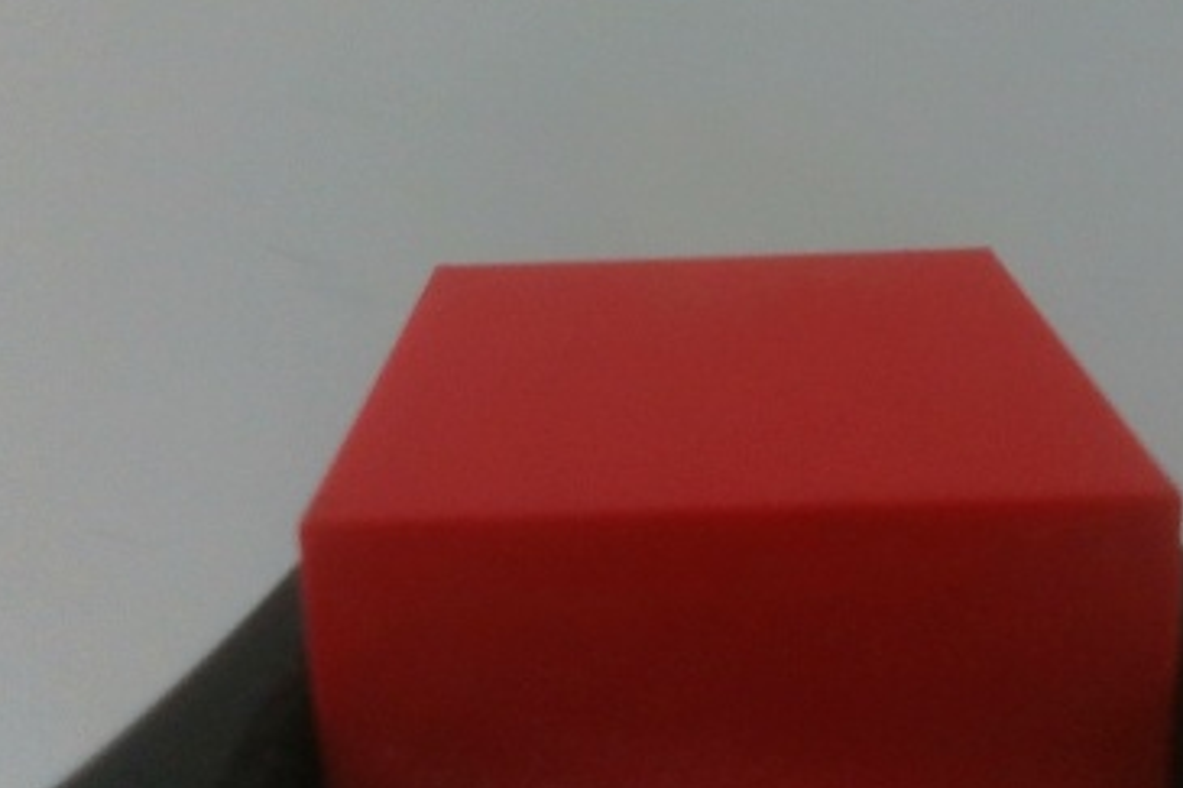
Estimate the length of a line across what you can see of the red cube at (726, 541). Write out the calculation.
Actual size: about 5.5 cm
Opposite edges: (303, 541), (1178, 541)
Size in pixels = 1178 - 303 = 875 px
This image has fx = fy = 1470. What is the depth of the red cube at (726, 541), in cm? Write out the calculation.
Distance from the camera = focal length * actual size / size in pixels = 1470 * 5.5 / 875 = 9.2 cm
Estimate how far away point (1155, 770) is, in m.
0.094
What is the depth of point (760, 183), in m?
0.239
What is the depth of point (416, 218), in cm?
23.7
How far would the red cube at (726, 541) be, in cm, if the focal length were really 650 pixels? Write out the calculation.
Distance from the camera = focal length * actual size / size in pixels = 650 * 5.5 / 875 = 4.1 cm
